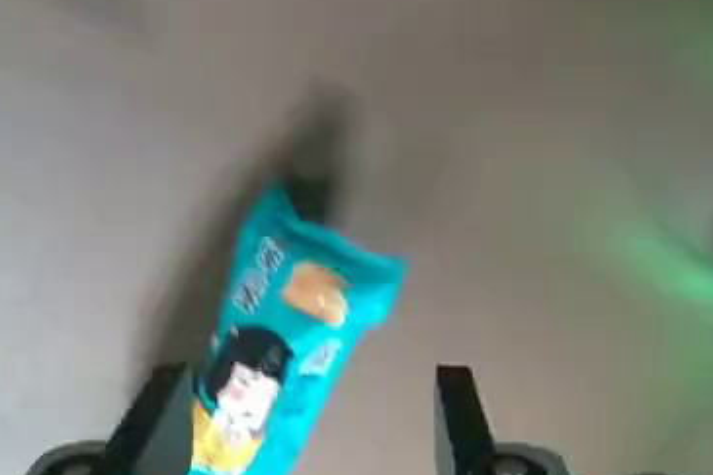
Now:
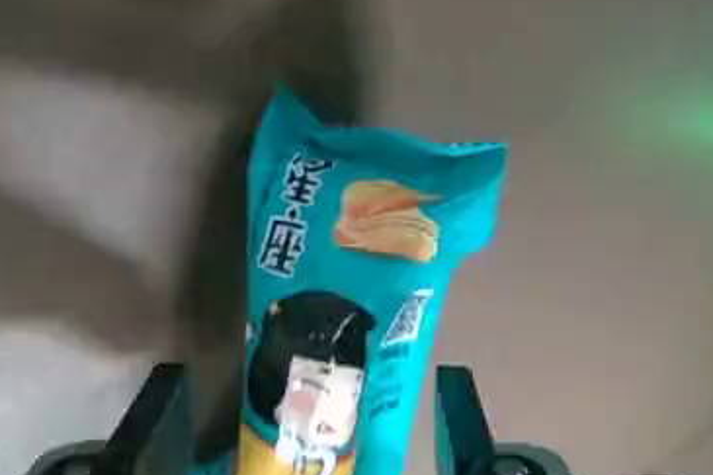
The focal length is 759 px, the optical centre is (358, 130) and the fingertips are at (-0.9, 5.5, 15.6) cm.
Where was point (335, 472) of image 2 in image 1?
[247, 443]
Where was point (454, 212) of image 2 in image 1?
[361, 298]
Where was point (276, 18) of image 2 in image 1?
[286, 140]
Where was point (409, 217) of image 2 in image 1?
[332, 294]
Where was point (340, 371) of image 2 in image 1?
[265, 381]
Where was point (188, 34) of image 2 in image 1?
[224, 138]
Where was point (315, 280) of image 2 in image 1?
[264, 319]
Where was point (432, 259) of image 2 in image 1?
[341, 324]
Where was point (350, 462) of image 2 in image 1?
[260, 440]
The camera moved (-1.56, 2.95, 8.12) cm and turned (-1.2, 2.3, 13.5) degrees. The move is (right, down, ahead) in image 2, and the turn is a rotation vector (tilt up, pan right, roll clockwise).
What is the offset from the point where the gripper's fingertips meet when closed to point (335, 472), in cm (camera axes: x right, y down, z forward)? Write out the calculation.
In image 1: (247, 443)
Lens distortion: small
Without the rotation = (247, 443) rotated by (1.2, -2.3, -13.5) degrees = (291, 447)
Parallax in x = 291 - 335 = -44 px
Pixels from centre = 291 - 358 = -67 px
Depth = (focal length × move right - pixels from centre × move ahead) / parallax = (759 × (-1.56) - (-67) × 8.12) / (-44) = (-1184.04 - (-544.04)) / (-44) = -640 / (-44) = 14.5 cm
Right of the camera = (x - centre x) × depth / focal length = (335 - 358) × 14.5 / 759 = -0.4 cm
Down from the camera = (y - centre y) × depth / focal length = (472 - 130) × 14.5 / 759 = 6.5 cm
From the fingertips = (right, down, depth) - fingertips = (-0.4, 6.5, 14.5) - (-0.9, 5.5, 15.6) = (0.5, 1.0, -1.1) cm
Between the fingers? yes
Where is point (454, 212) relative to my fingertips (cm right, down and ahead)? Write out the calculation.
In image 1: (361, 298)
Lens distortion: small
Without the rotation = (361, 298) rotated by (1.2, -2.3, -13.5) degrees = (368, 280)
Parallax in x = 368 - 454 = -86 px
Pixels from centre = 368 - 358 = 10 px
Depth = (focal length × move right - pixels from centre × move ahead) / parallax = (759 × (-1.56) - 10 × 8.12) / (-86) = (-1184.04 - 81.2) / (-86) = -1265.24 / (-86) = 14.7 cm
Right of the camera = (x - centre x) × depth / focal length = (454 - 358) × 14.7 / 759 = 1.9 cm
Down from the camera = (y - centre y) × depth / focal length = (212 - 130) × 14.7 / 759 = 1.6 cm
From the fingertips = (right, down, depth) - fingertips = (1.9, 1.6, 14.7) - (-0.9, 5.5, 15.6) = (2.8, -3.9, -0.9) cm
Between the fingers? no
